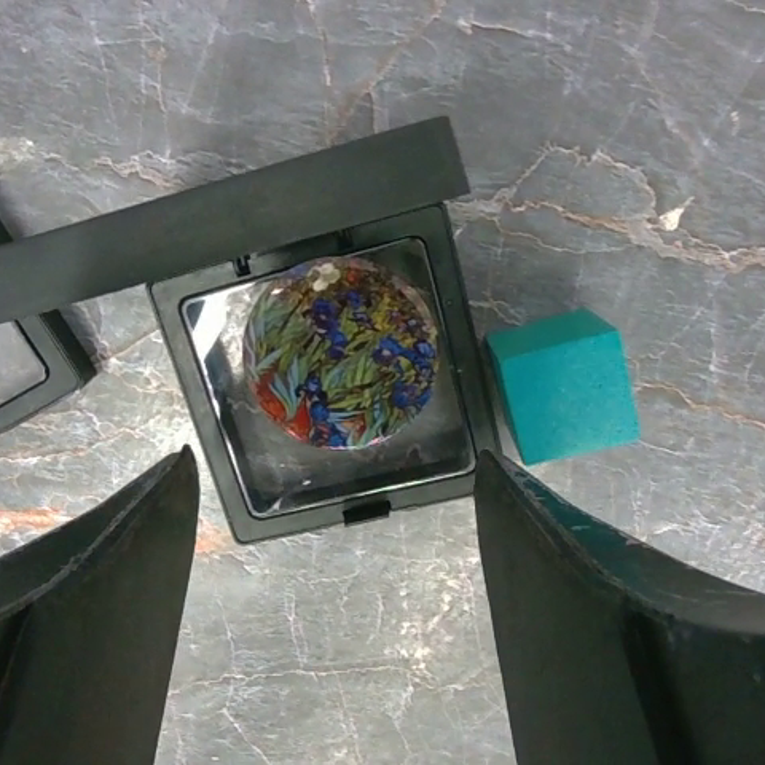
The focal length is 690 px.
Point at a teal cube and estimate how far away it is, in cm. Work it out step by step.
Location: (563, 383)
Edge pixels: (549, 318), (580, 454)
Apparent size = √((580 - 549)² + (454 - 318)²) = 139 px
True size ≈ 3.1 cm
Distance from the camera = focal length × true size / apparent size = 690 × 3.1 / 139 = 15.4 cm
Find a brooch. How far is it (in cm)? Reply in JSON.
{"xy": [341, 354], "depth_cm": 15.2}
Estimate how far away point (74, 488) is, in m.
0.184
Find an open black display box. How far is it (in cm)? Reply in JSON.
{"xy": [424, 478], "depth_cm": 17.0}
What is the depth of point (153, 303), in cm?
15.9
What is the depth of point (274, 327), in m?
0.153
